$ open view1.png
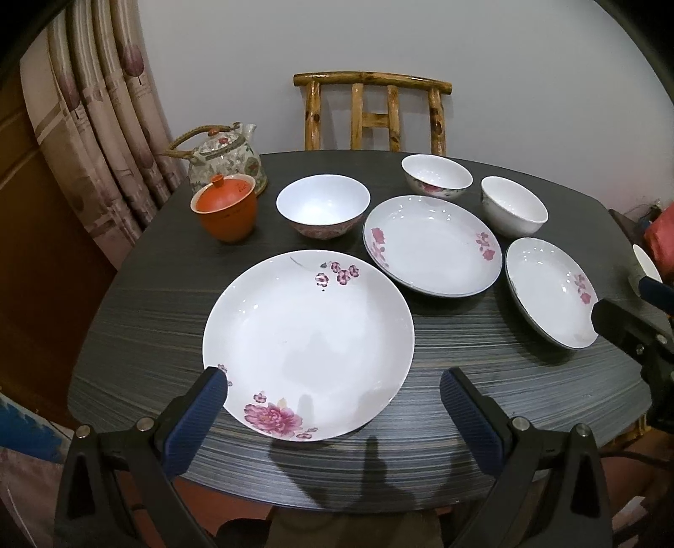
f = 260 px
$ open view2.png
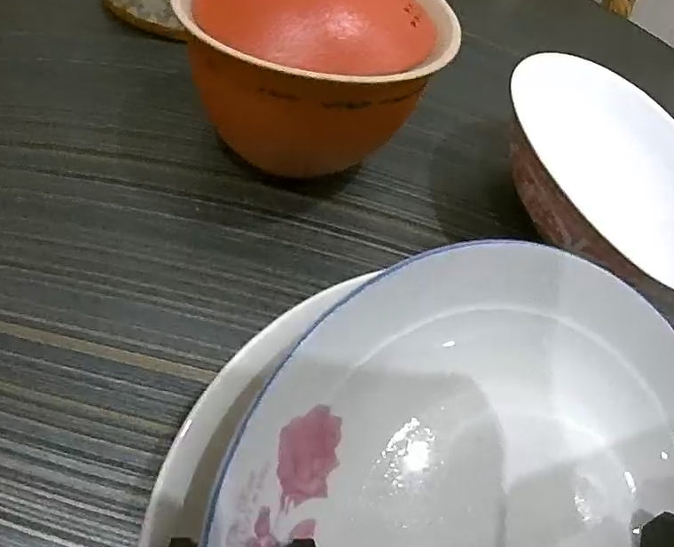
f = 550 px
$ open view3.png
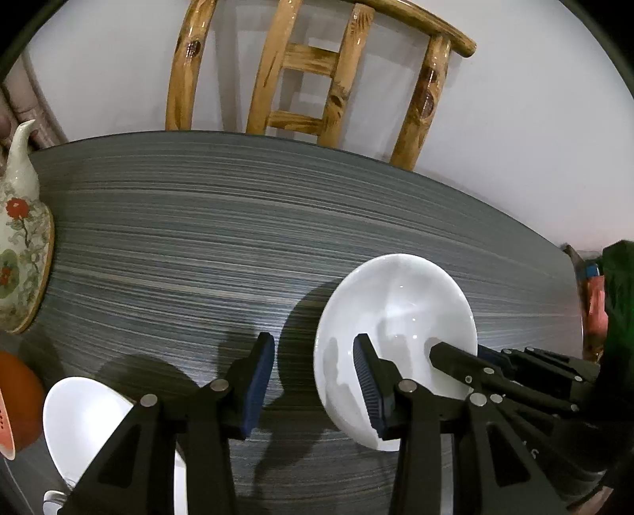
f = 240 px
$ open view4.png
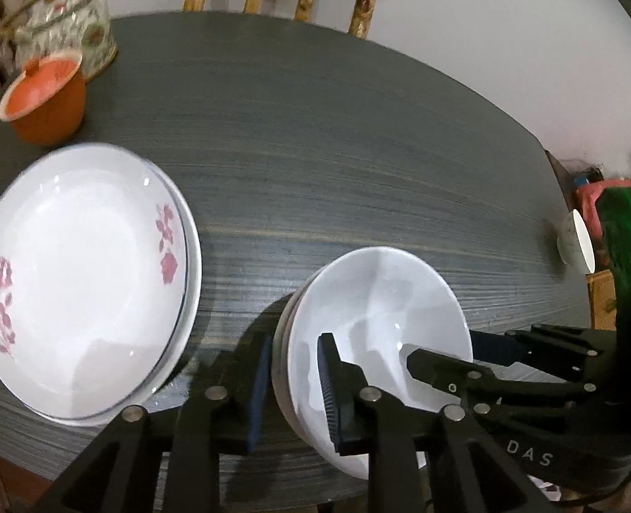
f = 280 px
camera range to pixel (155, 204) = 0.14 meters
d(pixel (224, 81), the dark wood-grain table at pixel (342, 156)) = 0.15 meters
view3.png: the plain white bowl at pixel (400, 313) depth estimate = 0.15 meters
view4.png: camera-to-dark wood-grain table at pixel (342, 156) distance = 0.24 meters
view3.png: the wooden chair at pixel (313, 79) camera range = 0.31 meters
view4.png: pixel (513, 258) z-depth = 0.29 meters
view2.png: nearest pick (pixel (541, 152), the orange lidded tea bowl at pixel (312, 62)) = the orange lidded tea bowl at pixel (312, 62)
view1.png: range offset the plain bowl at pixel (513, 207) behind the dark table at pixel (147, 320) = 0.06 meters
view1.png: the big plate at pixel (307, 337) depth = 0.23 meters
